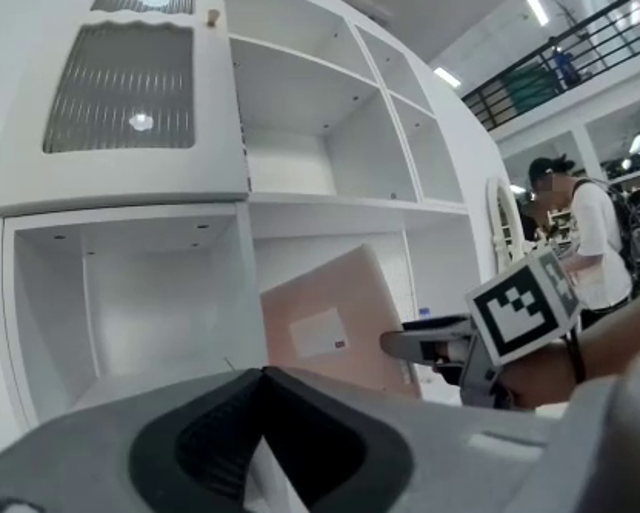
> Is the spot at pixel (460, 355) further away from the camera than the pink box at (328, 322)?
no
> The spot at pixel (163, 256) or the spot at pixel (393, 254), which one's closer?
spot at pixel (163, 256)
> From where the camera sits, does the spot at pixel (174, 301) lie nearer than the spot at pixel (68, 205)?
no
